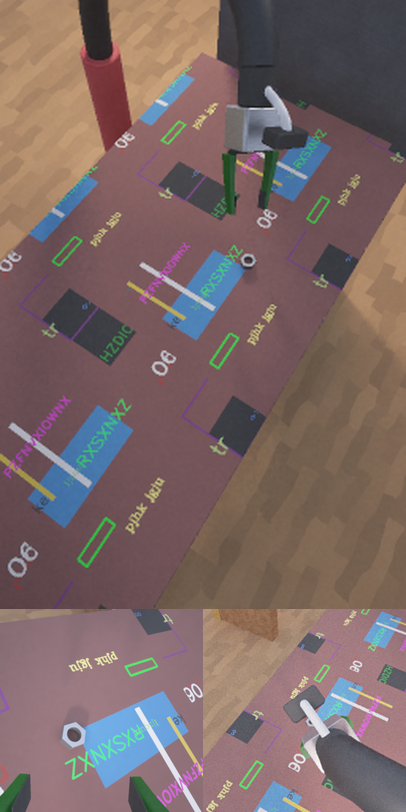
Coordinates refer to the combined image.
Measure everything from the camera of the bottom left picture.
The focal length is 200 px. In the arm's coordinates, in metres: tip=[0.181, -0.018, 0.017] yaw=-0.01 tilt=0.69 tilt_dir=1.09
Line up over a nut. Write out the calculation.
Nut: pixel (77, 731)
Going straight down, the gripper lands at: (50, 790)
Offset right in the image ≈ 0.024 m
Offset up in the image ≈ 0.063 m
Image right, in the arm's axes = (cos(yaw), sin(yaw)) = (cos(-0.01), sin(-0.01)) = (1.000, -0.010)
Image up, in the arm's axes = (-sin(yaw), cos(yaw)) = (0.010, 1.000)
Move = offset right × image right + offset up × image up = 0.024 × (1.000, -0.010) + 0.063 × (0.010, 1.000) = (0.025, 0.063) m
New position = tip + move = (0.181, -0.018) + (0.025, 0.063) = (0.206, 0.045) m
Distance to move = √(0.025² + 0.063²) = 0.068 m
Already lined up (within 0.02 m)? 0.068 ≥ 0.02, so no
